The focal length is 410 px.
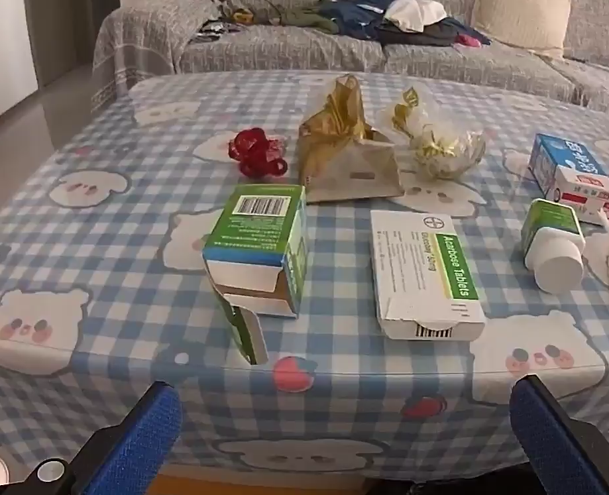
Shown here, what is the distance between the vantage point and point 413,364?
21.7cm

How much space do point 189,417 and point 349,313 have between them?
124mm

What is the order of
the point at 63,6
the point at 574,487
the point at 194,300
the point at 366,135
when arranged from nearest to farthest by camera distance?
the point at 574,487 → the point at 194,300 → the point at 366,135 → the point at 63,6

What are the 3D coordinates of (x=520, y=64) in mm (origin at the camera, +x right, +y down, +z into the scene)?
(691, -619, 1111)

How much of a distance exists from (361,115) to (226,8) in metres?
1.484

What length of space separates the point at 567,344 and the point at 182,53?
1.252 meters

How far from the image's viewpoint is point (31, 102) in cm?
245.6

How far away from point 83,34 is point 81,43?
8.5 centimetres

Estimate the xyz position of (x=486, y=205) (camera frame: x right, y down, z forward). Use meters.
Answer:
(0.165, -0.040, 0.346)

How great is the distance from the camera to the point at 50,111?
233.6 centimetres

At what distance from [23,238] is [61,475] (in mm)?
335

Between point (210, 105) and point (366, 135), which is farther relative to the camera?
point (210, 105)

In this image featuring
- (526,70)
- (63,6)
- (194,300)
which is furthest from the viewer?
(63,6)

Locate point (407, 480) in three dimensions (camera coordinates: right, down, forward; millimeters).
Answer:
(86, 202, 304)

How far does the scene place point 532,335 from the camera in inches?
9.02

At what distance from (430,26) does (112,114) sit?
1163 millimetres

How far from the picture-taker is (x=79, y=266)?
285mm

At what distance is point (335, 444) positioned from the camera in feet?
0.833

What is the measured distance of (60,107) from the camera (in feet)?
7.752

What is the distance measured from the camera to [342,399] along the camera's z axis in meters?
0.216

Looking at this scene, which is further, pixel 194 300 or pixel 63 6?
pixel 63 6

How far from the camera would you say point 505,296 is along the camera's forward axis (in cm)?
25.7

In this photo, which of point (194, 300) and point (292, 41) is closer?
point (194, 300)
